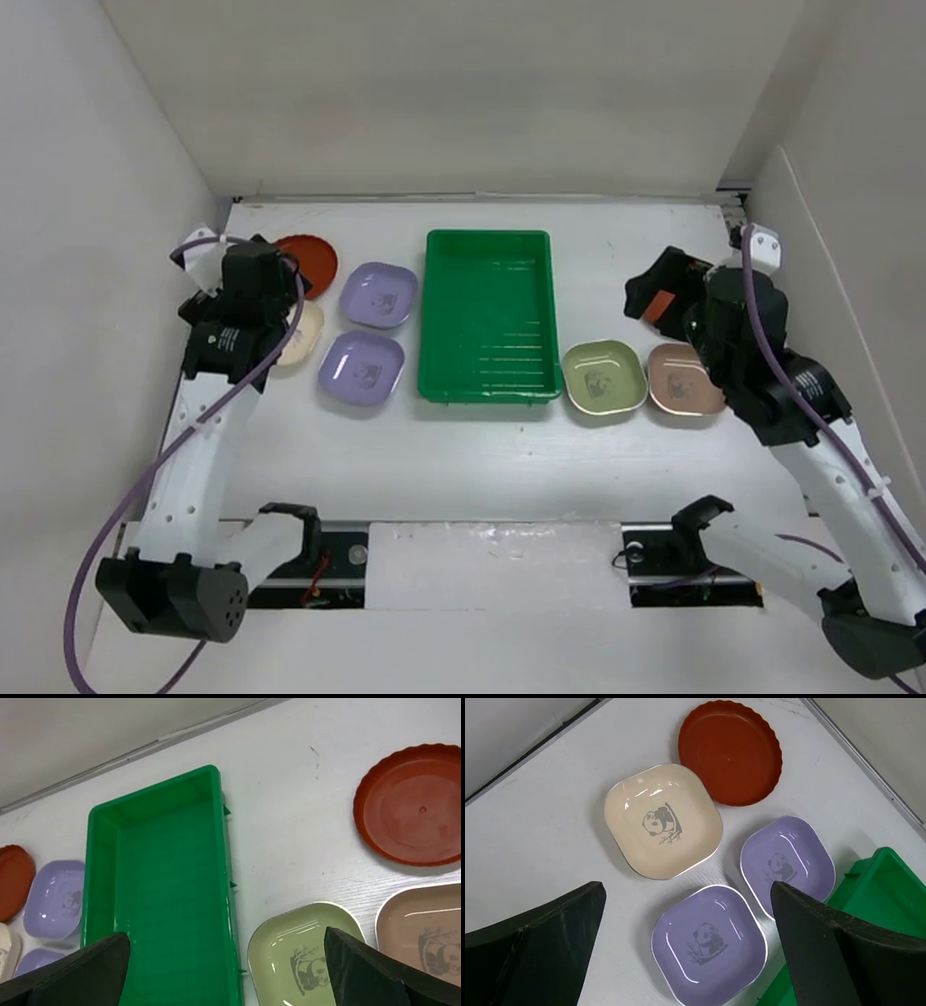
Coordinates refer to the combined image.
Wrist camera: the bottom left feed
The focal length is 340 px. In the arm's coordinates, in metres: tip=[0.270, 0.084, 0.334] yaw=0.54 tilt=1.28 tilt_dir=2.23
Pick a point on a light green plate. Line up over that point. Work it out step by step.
Light green plate: at (306, 963)
Where the gripper would land: (330, 995)
Gap right in the picture ~ -0.025 m
Gap up in the picture ~ 0.040 m
Picture right, in the arm's axes = (cos(yaw), sin(yaw)) = (cos(0.54), sin(0.54)) = (0.858, 0.514)
Picture up, in the arm's axes = (-sin(yaw), cos(yaw)) = (-0.514, 0.858)
Move = gap right * picture right + gap up * picture up = -0.025 * (0.858, 0.514) + 0.040 * (-0.514, 0.858) = (-0.042, 0.021) m
New position = tip + move = (0.270, 0.084) + (-0.042, 0.021) = (0.228, 0.105) m
Length of the move = sqrt((-0.042)**2 + 0.021**2) = 0.047 m
Lined up already (within 0.02 m)? 0.047 >= 0.02, so no
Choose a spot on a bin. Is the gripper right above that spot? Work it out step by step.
Bin: at (163, 900)
Where the gripper would land: (330, 995)
Gap right in the picture ~ -0.242 m
Gap up in the picture ~ 0.155 m
Picture right, in the arm's axes = (cos(yaw), sin(yaw)) = (cos(0.54), sin(0.54)) = (0.858, 0.514)
Picture up, in the arm's axes = (-sin(yaw), cos(yaw)) = (-0.514, 0.858)
Move = gap right * picture right + gap up * picture up = -0.242 * (0.858, 0.514) + 0.155 * (-0.514, 0.858) = (-0.287, 0.009) m
New position = tip + move = (0.270, 0.084) + (-0.287, 0.009) = (-0.017, 0.093) m
Length of the move = sqrt((-0.287)**2 + 0.009**2) = 0.287 m
Lined up (within 0.02 m)? 0.287 >= 0.02, so no
